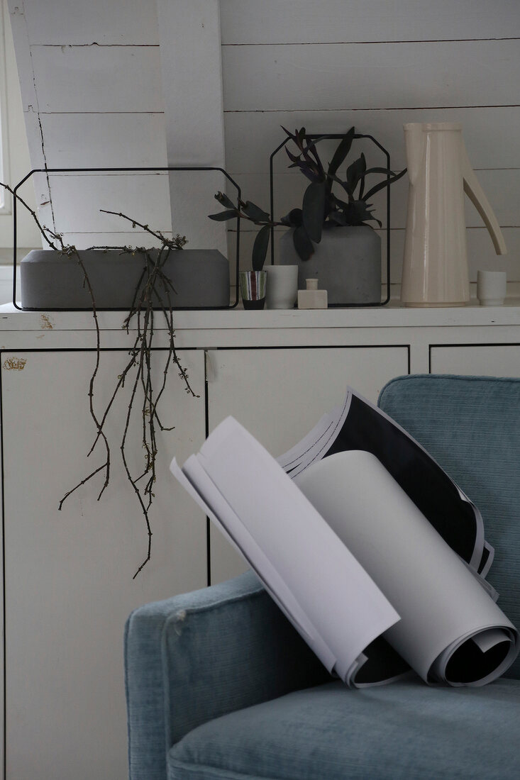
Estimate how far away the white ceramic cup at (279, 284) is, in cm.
327.5
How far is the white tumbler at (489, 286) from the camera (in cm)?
329.8
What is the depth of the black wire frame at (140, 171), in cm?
331.1
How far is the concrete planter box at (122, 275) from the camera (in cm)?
325.2
